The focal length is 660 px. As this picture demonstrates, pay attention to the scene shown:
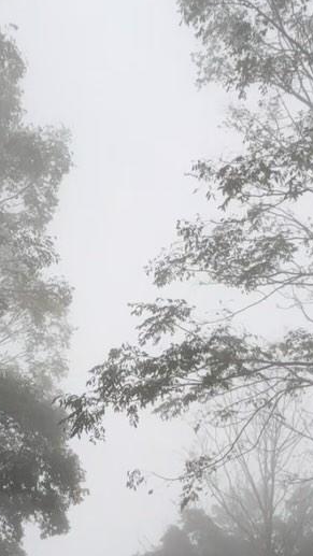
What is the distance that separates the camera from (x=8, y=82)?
61.4 feet

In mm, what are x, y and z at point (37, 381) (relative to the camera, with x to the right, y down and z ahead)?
(-4008, 3509, 21653)

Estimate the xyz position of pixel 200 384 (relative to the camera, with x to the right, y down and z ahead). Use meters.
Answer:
(0.64, 1.57, 9.45)

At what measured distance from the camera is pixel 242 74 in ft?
39.0

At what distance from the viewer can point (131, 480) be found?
10.1 m

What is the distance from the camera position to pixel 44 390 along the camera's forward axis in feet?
71.6

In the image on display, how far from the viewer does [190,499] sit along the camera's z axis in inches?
387

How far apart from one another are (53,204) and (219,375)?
1038 cm

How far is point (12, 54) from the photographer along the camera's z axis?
58.7 feet

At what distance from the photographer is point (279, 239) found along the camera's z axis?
10.7m

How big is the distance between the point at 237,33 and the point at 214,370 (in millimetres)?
5892

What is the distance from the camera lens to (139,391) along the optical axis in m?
8.90

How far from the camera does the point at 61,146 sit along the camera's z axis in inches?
743

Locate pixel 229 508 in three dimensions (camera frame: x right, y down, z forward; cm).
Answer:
(286, 890, 2429)
